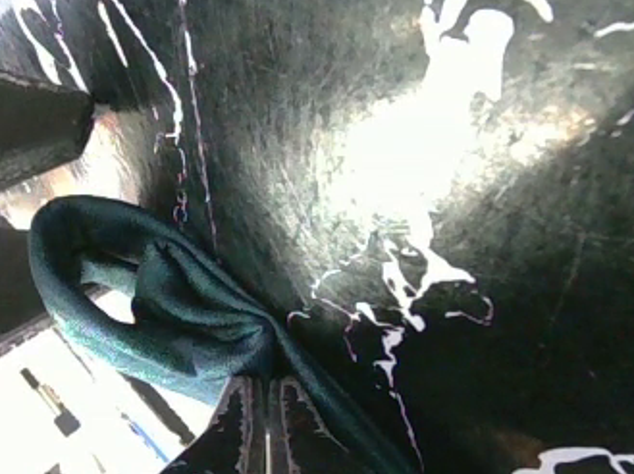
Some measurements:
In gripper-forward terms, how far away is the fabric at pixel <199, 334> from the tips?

0.005 m

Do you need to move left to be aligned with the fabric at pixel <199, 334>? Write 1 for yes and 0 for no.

1

